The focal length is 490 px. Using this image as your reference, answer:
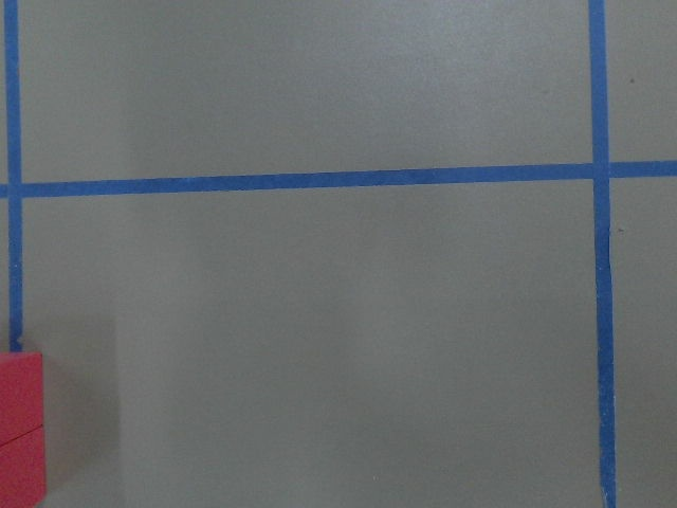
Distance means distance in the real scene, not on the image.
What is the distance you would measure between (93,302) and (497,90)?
12.03 inches

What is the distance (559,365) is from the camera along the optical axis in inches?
12.27

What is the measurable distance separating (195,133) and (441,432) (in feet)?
0.84

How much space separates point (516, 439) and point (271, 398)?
6.35 inches

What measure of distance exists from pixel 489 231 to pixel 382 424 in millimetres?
144

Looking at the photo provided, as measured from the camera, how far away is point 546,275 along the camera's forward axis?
0.31m

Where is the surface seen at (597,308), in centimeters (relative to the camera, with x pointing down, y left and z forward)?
(3.6, -16.5, 31.0)

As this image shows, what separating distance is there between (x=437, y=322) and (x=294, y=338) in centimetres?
9.4

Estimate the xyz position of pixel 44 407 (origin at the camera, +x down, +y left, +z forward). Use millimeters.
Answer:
(108, 203, 337)

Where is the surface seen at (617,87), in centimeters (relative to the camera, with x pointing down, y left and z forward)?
(-10.5, -17.8, 31.0)

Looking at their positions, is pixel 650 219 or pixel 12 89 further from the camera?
pixel 12 89

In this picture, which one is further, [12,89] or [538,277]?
[12,89]

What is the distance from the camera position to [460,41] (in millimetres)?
318

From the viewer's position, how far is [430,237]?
31.9cm

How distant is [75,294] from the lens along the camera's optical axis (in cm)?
33.6

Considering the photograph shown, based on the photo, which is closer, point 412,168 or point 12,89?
point 412,168

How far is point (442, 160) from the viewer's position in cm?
31.8

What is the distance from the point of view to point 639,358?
308 millimetres

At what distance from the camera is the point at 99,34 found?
33.6cm

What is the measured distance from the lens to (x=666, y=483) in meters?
0.31

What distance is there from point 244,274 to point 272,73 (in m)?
0.14
